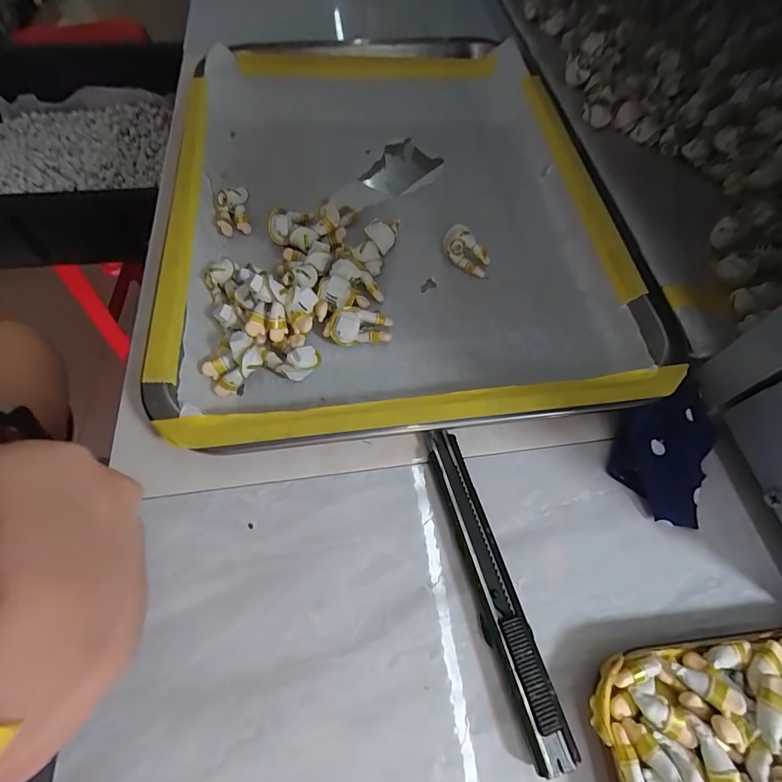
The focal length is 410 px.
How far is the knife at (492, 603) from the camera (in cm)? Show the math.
Edges: (429, 431), (563, 774)
True size across the view ≈ 14.8 cm
Size in pixels = √((563 − 429)² + (774 − 431)²) = 368 px
Depth = focal length × true size / size in pixels = 410 × 14.8 / 368 = 16.5 cm
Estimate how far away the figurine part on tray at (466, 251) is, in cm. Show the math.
Edges: (447, 230), (485, 277)
True size across the view ≈ 3.5 cm
Size in pixels = √((485 − 447)² + (277 − 230)²) = 60 px
Depth = focal length × true size / size in pixels = 410 × 3.5 / 60 = 23.9 cm
